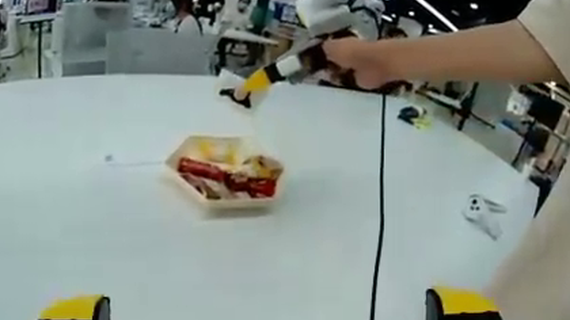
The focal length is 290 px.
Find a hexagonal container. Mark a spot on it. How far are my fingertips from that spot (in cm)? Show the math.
Where the fingertips would meet: at (256, 274), depth ≈ 12.4 cm
Hexagonal container: at (220, 152), depth ≈ 55.6 cm
Ahead = object depth - fingertip depth = 55.6 - 12.4 = 43.2 cm
Right of the fingertips ≈ -7.9 cm
Down from the fingertips ≈ -7.1 cm
Total distance = √(ahead² + right² + down²) = √(43.2² + (-7.9)² + (-7.1)²) = 44.5 cm
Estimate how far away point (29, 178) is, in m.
0.37
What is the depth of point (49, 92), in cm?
68.2
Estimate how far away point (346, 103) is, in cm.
124.7
